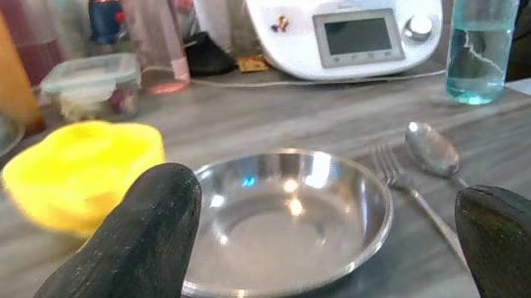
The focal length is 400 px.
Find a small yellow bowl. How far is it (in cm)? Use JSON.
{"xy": [88, 154], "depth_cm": 33.2}
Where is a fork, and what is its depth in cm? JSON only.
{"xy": [386, 163], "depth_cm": 35.7}
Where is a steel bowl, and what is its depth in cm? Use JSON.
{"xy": [292, 218], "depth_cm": 28.6}
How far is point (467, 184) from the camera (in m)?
0.322
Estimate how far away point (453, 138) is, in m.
0.402
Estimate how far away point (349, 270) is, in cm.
20.7
